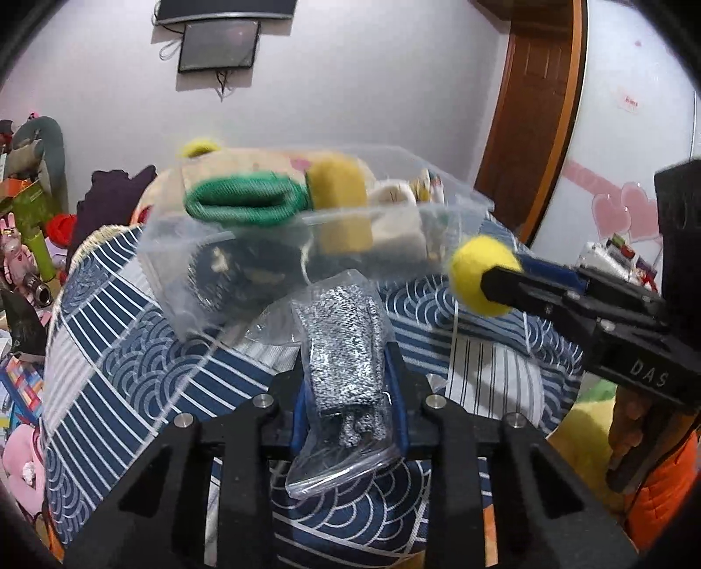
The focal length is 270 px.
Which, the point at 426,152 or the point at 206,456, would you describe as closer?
the point at 206,456

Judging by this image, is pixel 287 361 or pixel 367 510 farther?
pixel 287 361

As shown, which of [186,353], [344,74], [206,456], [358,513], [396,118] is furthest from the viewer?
[396,118]

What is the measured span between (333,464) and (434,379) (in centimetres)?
8.8

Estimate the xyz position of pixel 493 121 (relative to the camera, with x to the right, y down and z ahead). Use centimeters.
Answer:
(124.5, -142.1, 180.3)

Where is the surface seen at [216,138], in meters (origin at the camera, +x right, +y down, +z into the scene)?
(-0.743, -0.797, 1.194)

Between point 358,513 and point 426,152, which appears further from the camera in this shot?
point 426,152

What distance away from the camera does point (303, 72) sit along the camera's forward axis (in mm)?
1153

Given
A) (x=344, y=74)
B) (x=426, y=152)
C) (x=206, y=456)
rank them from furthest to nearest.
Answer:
1. (x=426, y=152)
2. (x=344, y=74)
3. (x=206, y=456)

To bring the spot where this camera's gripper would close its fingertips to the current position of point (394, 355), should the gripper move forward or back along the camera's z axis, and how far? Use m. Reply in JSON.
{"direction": "back", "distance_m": 0.024}

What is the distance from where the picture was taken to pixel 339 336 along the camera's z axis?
111 millimetres

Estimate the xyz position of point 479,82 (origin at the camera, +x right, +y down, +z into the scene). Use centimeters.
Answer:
(107.6, -167.9, 158.4)

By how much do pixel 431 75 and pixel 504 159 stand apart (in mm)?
941

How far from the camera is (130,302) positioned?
167mm

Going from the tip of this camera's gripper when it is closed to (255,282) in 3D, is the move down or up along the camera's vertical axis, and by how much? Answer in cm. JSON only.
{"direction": "up", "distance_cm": 3.5}

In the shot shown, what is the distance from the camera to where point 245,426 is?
6.5cm

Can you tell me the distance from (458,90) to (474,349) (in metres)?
2.234

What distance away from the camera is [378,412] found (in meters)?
0.096

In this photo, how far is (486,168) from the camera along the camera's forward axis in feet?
6.656

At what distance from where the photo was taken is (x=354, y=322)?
11.5 centimetres

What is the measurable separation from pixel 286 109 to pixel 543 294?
1.595 m

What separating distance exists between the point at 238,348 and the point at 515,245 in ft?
1.014

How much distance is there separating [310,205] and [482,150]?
249.6 cm

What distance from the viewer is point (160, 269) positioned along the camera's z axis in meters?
0.116

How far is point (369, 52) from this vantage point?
1192 millimetres

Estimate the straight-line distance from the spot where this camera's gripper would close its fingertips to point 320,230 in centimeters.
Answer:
6.9

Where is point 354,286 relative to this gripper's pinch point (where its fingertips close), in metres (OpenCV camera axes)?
(0.002, -0.033, 0.000)
